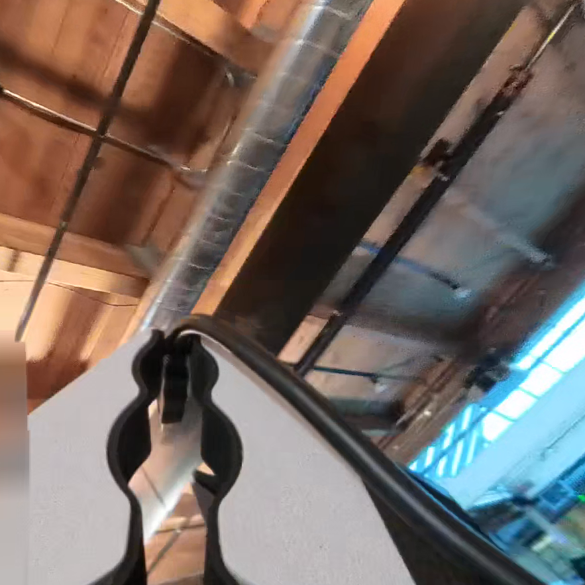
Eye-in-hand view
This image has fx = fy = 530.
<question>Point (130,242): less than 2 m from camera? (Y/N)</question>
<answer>N</answer>
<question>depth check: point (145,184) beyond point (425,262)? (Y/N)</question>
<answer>N</answer>
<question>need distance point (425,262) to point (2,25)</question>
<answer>around 4.01 m</answer>
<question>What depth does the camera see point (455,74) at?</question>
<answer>around 2.61 m</answer>
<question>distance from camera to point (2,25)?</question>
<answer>around 2.19 m</answer>
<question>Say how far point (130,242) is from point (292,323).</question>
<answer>around 1.07 m</answer>
